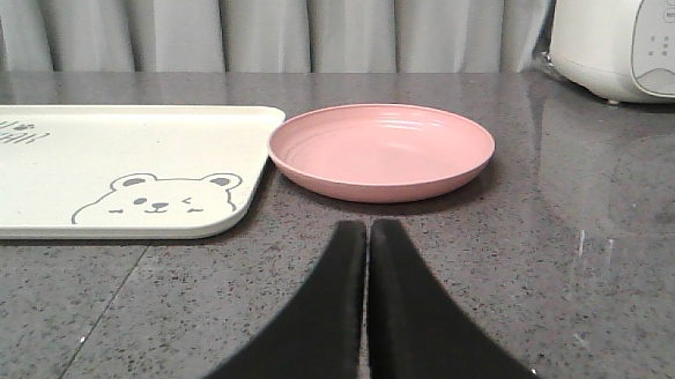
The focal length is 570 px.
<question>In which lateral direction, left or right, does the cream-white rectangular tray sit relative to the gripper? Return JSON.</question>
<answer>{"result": "left"}</answer>
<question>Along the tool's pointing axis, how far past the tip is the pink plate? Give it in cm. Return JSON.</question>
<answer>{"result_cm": 37.7}</answer>
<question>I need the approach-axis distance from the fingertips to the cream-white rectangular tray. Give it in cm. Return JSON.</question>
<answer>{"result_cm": 34.1}</answer>
